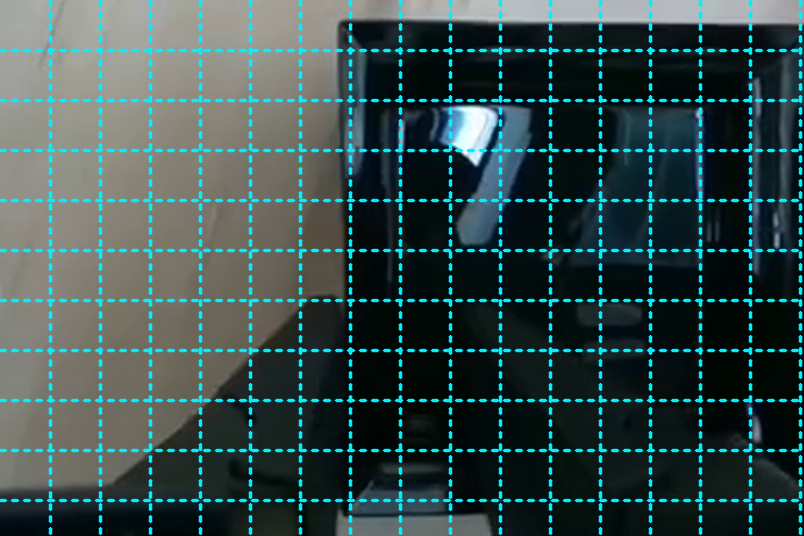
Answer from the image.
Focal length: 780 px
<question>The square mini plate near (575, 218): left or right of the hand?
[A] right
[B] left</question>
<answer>[A] right</answer>
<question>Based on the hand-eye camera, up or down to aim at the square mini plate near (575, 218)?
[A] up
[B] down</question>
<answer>[A] up</answer>
